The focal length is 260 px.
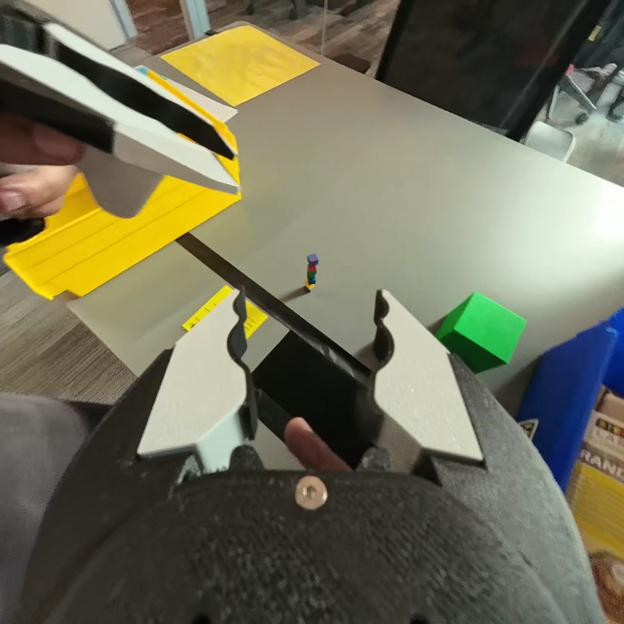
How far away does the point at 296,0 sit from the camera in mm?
2541

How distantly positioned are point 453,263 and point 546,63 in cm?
67.3

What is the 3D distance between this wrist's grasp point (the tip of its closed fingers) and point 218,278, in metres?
0.252

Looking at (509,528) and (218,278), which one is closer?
(509,528)

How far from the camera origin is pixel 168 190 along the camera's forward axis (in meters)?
0.323

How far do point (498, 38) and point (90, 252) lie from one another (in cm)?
99.5

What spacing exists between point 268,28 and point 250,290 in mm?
3131

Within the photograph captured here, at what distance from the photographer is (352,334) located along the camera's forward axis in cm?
33.7

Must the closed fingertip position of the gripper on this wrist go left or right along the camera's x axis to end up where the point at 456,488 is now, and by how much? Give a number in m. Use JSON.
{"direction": "right", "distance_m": 0.030}

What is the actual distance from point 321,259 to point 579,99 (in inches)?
106.88

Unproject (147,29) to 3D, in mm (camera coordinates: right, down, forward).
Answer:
(-1375, -2362, 2191)

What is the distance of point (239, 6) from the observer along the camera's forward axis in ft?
7.990

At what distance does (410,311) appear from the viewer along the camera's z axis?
1.164 feet

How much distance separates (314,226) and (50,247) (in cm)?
31.6

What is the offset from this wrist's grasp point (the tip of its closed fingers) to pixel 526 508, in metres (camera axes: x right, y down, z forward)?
(0.042, 0.053, -0.101)

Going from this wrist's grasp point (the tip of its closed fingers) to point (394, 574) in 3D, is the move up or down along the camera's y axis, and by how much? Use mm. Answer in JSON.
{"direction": "down", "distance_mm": 55}

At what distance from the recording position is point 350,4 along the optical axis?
2542mm

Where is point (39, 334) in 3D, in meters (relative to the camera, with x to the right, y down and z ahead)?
(-1.110, 0.091, 1.065)

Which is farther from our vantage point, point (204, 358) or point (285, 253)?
point (285, 253)

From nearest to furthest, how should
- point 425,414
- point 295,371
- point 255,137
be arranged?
point 425,414 < point 295,371 < point 255,137

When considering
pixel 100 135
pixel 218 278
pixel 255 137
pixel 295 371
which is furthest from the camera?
pixel 255 137

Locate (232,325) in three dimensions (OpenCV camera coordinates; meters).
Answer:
(-0.030, 0.005, 0.101)

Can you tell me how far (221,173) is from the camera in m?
0.152

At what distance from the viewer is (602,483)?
19.4cm

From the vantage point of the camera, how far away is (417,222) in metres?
0.424

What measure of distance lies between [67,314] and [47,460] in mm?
1203

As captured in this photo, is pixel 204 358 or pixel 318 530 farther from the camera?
pixel 204 358
